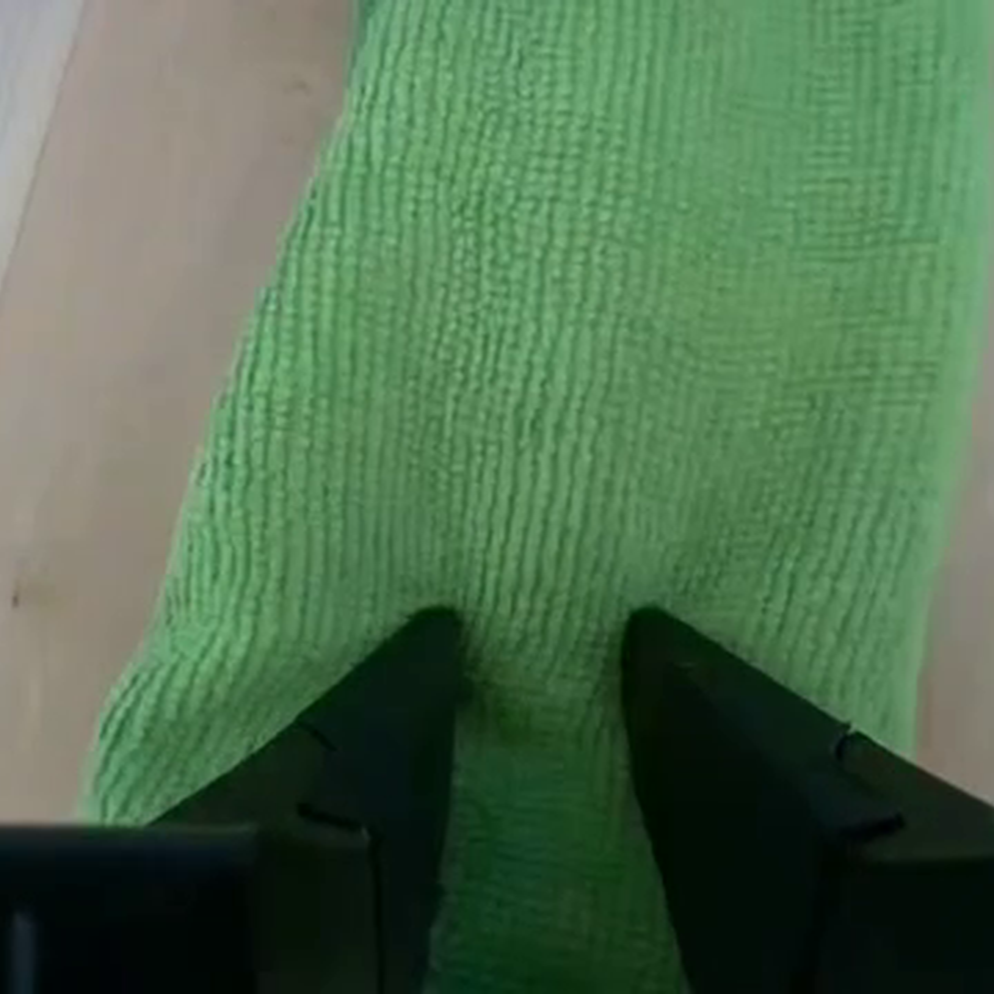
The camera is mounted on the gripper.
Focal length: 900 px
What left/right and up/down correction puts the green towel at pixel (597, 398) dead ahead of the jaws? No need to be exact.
right by 1 cm, then up by 3 cm

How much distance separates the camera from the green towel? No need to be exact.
about 11 cm

